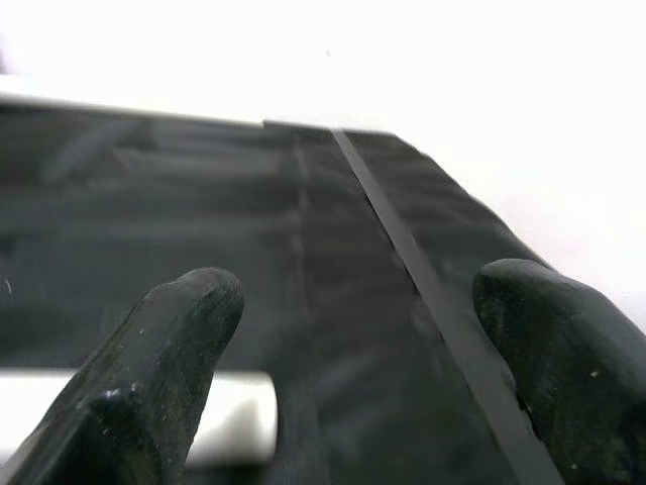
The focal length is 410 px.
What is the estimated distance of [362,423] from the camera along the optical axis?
0.140 metres

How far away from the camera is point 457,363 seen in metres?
0.171

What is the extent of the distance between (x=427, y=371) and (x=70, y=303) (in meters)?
0.152

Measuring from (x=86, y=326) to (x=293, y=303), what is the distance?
87 millimetres

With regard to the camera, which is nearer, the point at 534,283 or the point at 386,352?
the point at 534,283

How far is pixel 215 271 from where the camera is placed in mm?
93

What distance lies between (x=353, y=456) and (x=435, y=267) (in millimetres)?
146

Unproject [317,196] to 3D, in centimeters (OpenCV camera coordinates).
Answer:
(-0.4, -3.6, 34.0)

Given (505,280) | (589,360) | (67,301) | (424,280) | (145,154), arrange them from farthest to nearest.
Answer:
(145,154)
(424,280)
(67,301)
(505,280)
(589,360)

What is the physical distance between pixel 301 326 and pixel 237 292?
0.288 feet

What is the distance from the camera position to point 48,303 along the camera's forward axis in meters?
0.171

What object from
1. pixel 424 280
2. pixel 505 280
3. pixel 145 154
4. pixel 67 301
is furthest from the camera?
pixel 145 154

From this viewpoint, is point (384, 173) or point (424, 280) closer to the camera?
point (424, 280)

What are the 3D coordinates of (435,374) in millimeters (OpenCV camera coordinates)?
(45, 54, 164)

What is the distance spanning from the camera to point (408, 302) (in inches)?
8.31

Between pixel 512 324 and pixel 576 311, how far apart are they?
19 mm

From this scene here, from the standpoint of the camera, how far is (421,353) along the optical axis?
175mm

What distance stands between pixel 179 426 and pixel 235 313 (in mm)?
30

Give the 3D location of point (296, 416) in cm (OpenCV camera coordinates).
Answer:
(-0.9, 6.0, 13.8)

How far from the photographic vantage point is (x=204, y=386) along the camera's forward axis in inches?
3.15

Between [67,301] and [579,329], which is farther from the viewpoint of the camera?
[67,301]

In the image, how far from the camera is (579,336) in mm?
65

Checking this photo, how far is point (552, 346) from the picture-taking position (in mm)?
71
